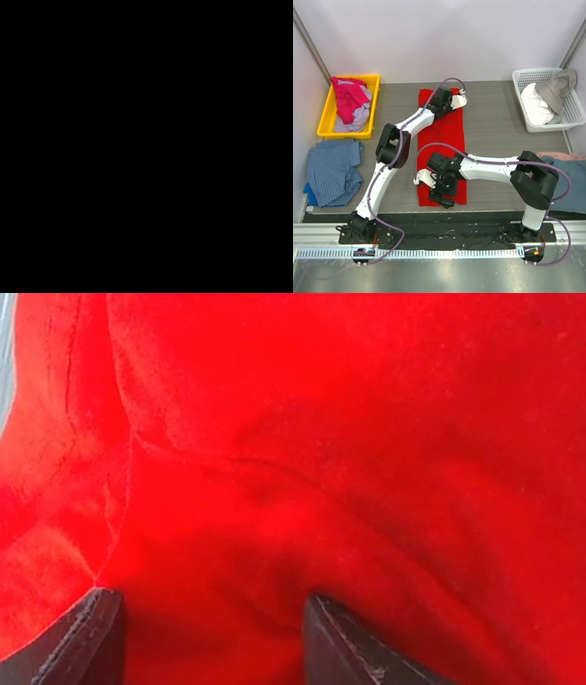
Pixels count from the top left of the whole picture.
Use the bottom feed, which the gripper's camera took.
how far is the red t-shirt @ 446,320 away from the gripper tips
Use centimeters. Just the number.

7.7

